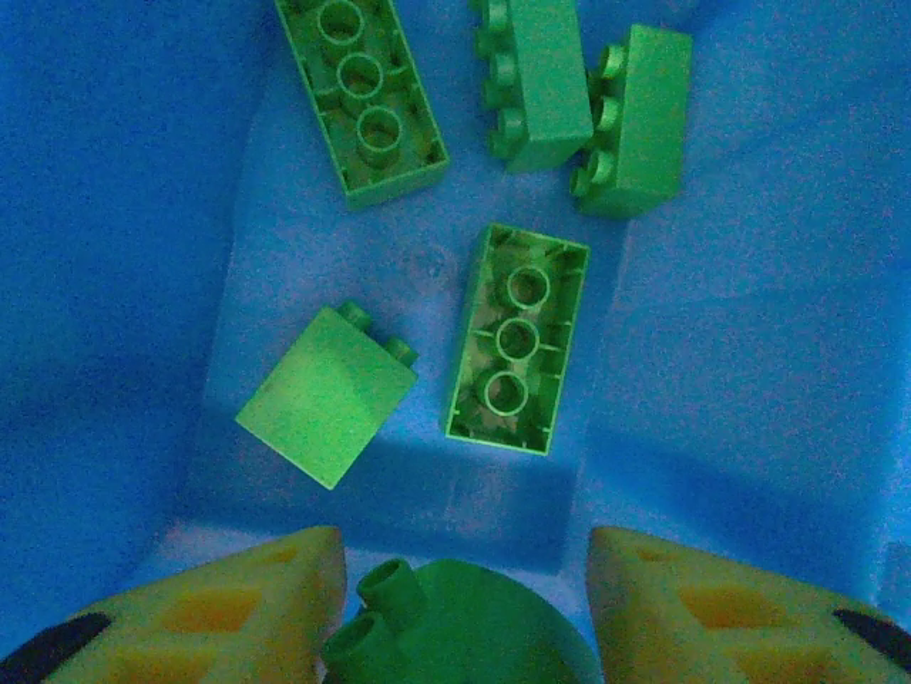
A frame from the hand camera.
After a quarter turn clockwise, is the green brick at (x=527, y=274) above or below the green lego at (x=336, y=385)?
below
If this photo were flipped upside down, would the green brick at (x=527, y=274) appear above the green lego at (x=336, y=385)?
no
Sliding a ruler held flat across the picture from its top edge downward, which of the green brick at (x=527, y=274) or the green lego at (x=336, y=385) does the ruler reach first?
the green brick
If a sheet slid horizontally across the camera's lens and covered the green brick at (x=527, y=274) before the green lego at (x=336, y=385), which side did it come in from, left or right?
right
